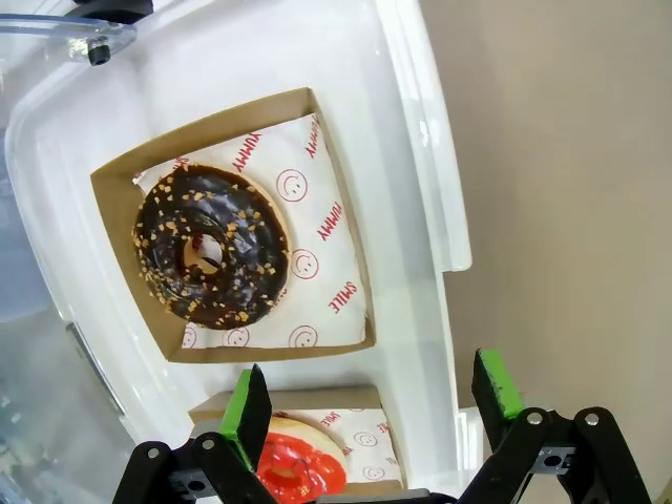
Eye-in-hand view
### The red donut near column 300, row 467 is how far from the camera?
I'd estimate 0.243 m.

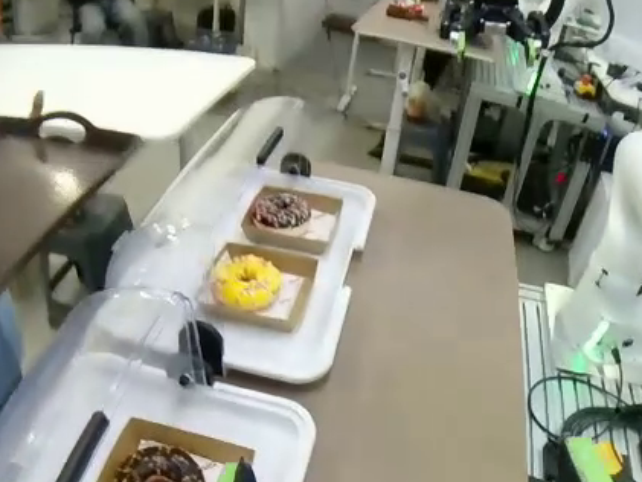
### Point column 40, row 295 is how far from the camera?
I'd estimate 1.844 m.

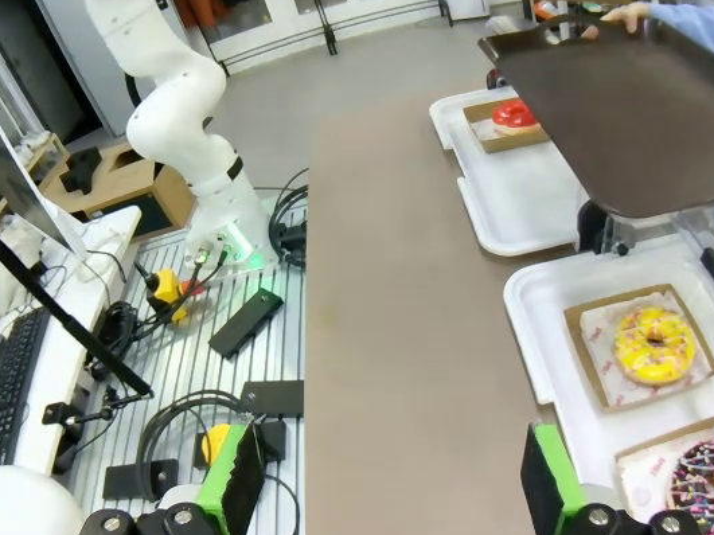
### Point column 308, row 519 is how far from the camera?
I'd estimate 0.450 m.

